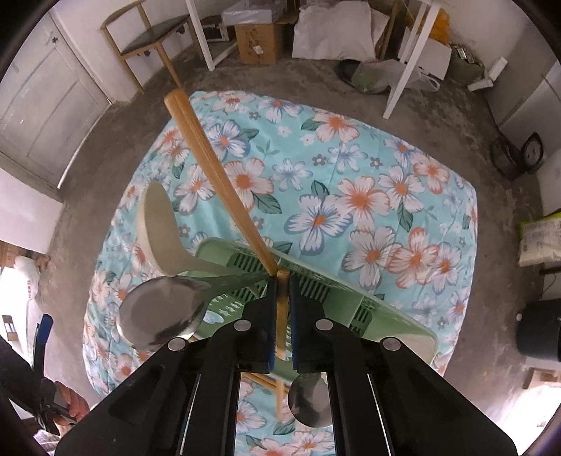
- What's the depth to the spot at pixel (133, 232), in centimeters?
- I'd estimate 23.6 centimeters.
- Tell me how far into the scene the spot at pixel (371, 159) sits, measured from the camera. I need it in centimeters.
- The spot at pixel (371, 159) sits about 23.8 centimeters away.
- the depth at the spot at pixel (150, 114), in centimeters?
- Estimated at 91.8 centimeters.
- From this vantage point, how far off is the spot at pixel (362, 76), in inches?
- The depth is 33.4 inches.
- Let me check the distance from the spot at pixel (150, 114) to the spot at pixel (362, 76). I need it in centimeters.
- Straight line: 117.6 centimeters.
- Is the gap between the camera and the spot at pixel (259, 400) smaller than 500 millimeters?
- Yes
